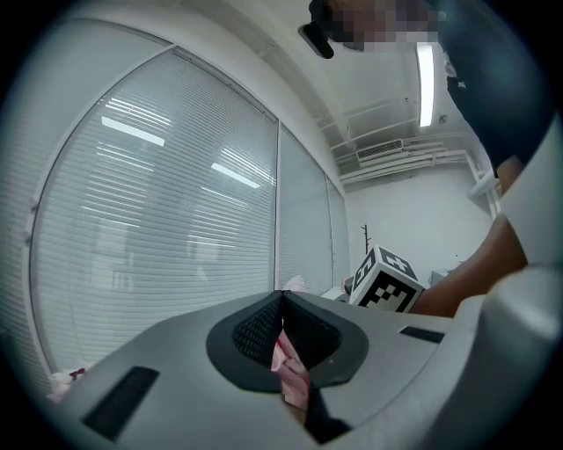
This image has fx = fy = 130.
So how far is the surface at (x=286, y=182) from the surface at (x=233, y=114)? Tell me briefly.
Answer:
About 61.8 centimeters apart.
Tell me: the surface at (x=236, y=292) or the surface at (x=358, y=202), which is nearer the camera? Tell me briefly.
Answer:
It looks like the surface at (x=236, y=292) is nearer.
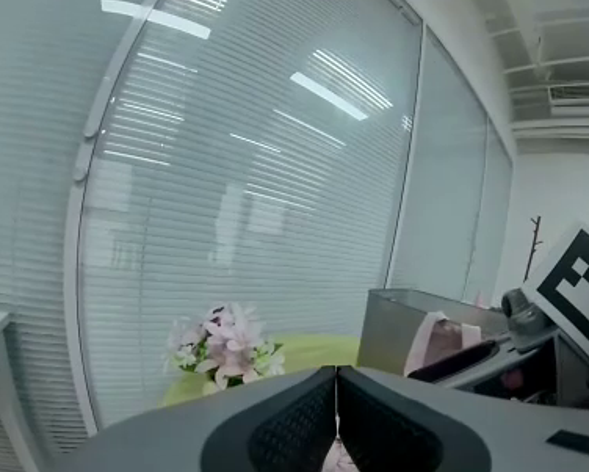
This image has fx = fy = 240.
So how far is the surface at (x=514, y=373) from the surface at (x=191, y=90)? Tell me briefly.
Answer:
About 78.7 centimeters apart.
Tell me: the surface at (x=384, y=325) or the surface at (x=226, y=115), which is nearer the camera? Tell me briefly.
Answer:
It looks like the surface at (x=384, y=325) is nearer.
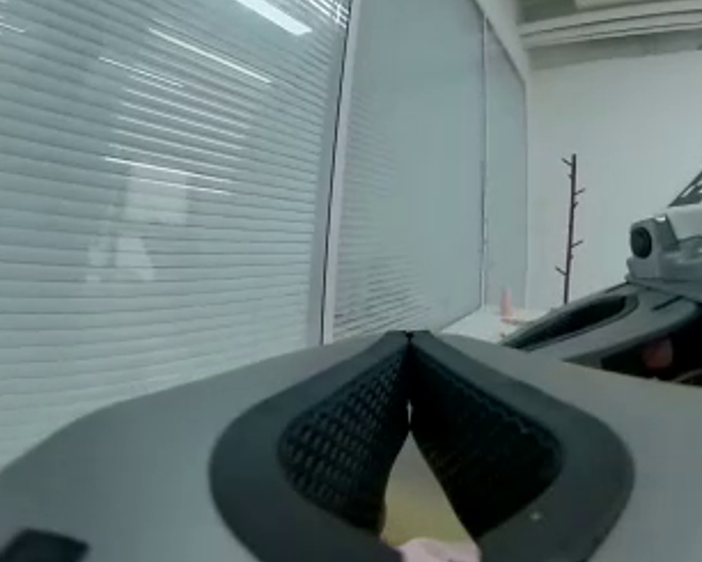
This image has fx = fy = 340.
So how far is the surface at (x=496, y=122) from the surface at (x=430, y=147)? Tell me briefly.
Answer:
About 87.4 centimeters apart.
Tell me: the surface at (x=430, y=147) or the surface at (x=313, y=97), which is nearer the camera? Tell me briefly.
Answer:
It looks like the surface at (x=313, y=97) is nearer.
